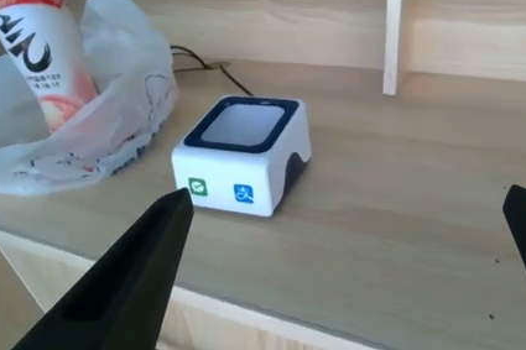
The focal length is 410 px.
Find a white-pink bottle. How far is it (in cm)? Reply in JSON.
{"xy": [41, 62], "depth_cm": 37.5}
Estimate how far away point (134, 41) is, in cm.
53.6
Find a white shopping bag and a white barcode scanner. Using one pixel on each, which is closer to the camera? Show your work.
White shopping bag: pixel (1, 130), depth ≈ 48.8 cm
White barcode scanner: pixel (241, 155), depth ≈ 33.5 cm
Comparison: 33.5 < 48.8
Closer: white barcode scanner
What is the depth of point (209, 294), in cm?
29.3
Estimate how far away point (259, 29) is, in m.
0.698
